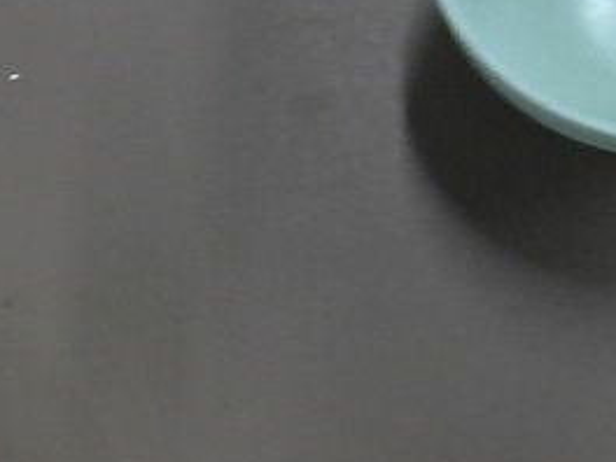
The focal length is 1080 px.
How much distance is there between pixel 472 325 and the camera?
12.32 inches

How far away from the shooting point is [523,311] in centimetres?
31.2

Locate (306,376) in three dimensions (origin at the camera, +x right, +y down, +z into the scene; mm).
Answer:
(0, 43, 315)

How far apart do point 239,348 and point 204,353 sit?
0.035ft

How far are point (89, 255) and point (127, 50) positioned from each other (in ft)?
0.223

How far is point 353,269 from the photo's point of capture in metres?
0.321

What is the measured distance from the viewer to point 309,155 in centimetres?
33.2

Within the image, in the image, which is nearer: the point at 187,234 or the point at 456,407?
the point at 456,407

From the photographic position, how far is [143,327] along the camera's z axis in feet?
1.065

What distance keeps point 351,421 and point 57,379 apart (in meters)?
0.090

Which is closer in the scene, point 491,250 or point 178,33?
point 491,250

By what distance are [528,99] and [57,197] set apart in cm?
15.1

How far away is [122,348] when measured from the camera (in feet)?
1.063

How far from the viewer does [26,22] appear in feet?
1.164

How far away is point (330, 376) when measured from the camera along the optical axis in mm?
314

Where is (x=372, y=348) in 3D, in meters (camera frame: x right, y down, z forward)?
(0.019, 0.035, 0.315)

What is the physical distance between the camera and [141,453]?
1.035 ft

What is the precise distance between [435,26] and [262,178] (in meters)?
0.071

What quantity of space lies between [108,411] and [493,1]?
0.540 ft

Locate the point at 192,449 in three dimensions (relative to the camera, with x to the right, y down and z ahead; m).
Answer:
(-0.034, 0.064, 0.314)
